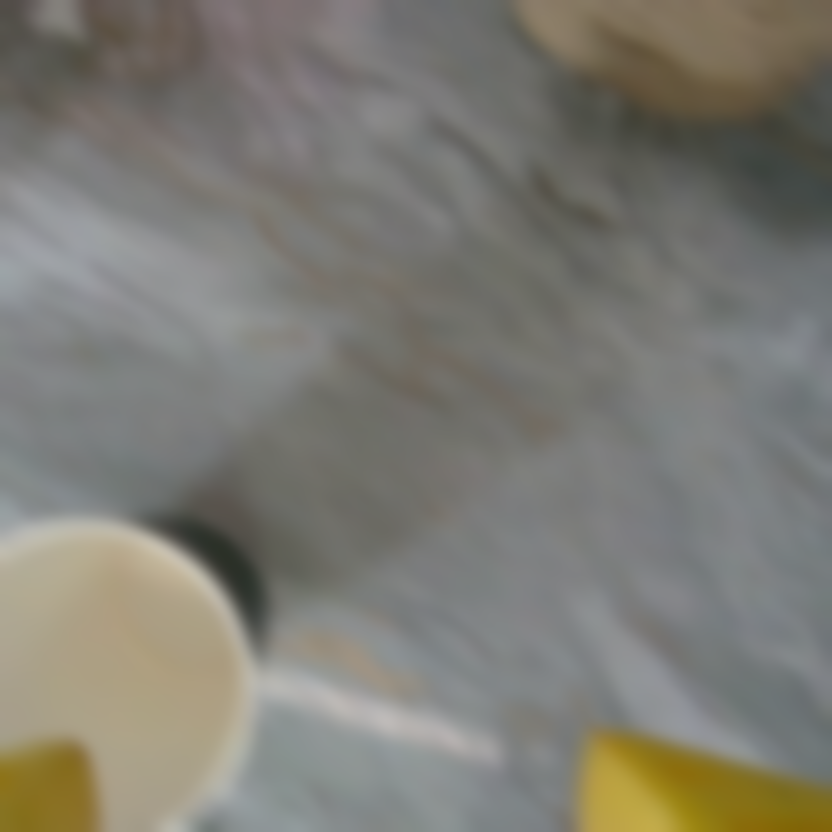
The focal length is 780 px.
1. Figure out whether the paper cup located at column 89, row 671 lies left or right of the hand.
left
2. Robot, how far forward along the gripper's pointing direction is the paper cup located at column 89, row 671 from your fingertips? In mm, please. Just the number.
150
